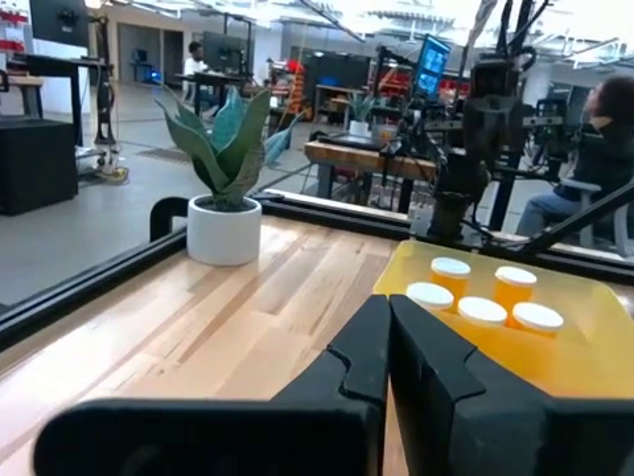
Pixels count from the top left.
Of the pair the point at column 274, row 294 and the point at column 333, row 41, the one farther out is the point at column 333, row 41.
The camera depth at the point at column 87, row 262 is 2.53 meters.
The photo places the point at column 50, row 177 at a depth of 3.26 meters.
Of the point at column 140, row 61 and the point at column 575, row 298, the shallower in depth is the point at column 575, row 298.
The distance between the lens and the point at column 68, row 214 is 3.20 meters.
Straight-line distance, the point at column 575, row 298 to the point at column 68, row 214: 3.41 meters.
